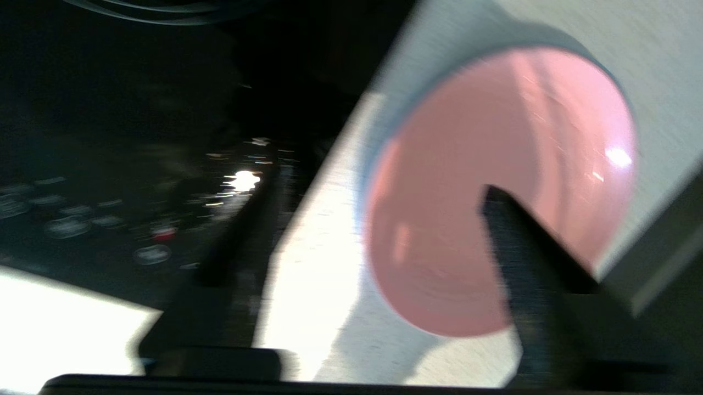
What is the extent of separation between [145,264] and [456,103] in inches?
8.54

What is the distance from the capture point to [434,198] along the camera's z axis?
0.246 metres

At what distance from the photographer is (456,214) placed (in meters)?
0.259

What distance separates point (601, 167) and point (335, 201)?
200 millimetres

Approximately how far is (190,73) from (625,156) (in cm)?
29.5

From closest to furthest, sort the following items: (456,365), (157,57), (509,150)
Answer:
(157,57) < (509,150) < (456,365)

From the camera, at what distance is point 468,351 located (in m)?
0.336

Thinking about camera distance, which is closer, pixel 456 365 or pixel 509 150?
pixel 509 150

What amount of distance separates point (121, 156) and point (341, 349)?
0.211 meters

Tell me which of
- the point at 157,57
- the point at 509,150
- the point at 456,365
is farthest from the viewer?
the point at 456,365

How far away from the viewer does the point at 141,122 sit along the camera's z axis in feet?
0.620

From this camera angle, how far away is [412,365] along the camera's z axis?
322mm

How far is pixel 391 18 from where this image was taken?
0.199 meters

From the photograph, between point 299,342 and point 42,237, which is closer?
point 42,237

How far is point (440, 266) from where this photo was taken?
0.859ft

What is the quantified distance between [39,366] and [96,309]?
0.191 feet

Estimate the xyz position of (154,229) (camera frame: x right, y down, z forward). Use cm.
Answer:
(-11.9, 1.8, 21.4)

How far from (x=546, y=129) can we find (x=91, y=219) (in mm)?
296

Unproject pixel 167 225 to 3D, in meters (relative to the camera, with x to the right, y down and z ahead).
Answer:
(-0.112, 0.016, 0.216)

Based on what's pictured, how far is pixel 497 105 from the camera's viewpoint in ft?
0.761

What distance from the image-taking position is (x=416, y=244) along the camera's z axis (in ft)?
0.812

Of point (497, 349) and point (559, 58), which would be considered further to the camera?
point (497, 349)

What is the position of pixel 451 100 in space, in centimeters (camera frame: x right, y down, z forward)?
(6.0, -6.0, 21.8)
